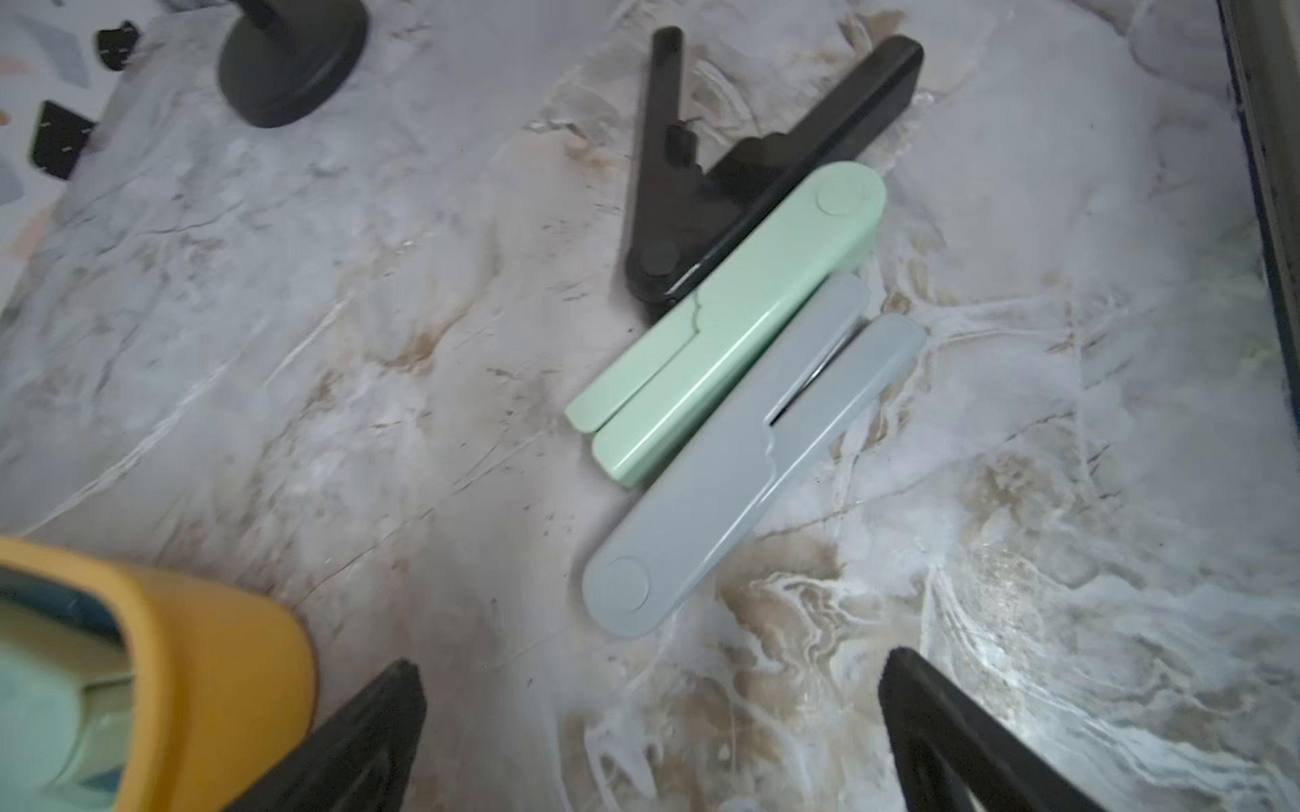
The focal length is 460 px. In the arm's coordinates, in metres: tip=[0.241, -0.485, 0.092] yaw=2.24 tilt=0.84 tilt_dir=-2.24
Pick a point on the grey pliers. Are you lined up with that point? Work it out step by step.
Grey pliers: pixel (739, 464)
Where the gripper would land if it went straight down: (693, 644)
Error right in the image: about 0.021 m
Error up in the image: about 0.055 m
Image right, in the arm's axes = (cos(yaw), sin(yaw)) = (cos(2.24), sin(2.24)) = (-0.620, 0.784)
Image up, in the arm's axes = (-sin(yaw), cos(yaw)) = (-0.784, -0.620)
Move = error right * image right + error up * image up = 0.021 * (-0.620, 0.784) + 0.055 * (-0.784, -0.620) = (-0.056, -0.018) m
Goal = tip + move = (0.241, -0.485) + (-0.056, -0.018) = (0.185, -0.503) m
Length of the move = sqrt((-0.056)^2 + (-0.018)^2) = 0.059 m
Lined up (within 0.02 m)? 0.059 >= 0.02, so no
